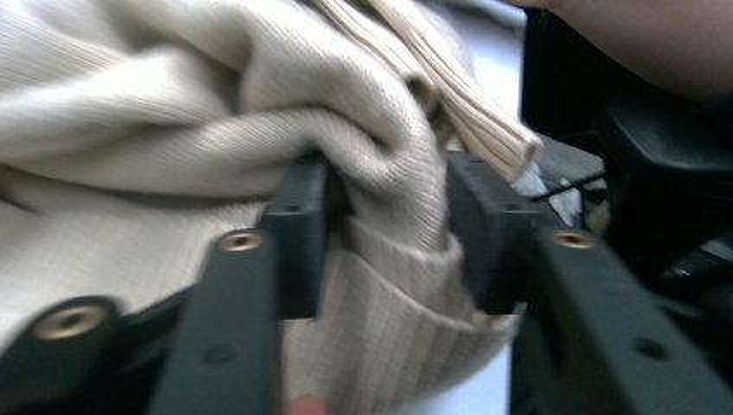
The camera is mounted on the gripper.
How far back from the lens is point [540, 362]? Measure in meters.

About 0.069 meters.

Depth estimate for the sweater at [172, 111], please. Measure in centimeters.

About 11.0 centimeters.

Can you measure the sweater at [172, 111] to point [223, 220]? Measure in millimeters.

About 41 millimeters.

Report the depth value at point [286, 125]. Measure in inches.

About 4.3 inches.

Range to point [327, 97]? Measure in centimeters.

About 10.4 centimeters.

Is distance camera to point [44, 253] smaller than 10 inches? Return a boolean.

True

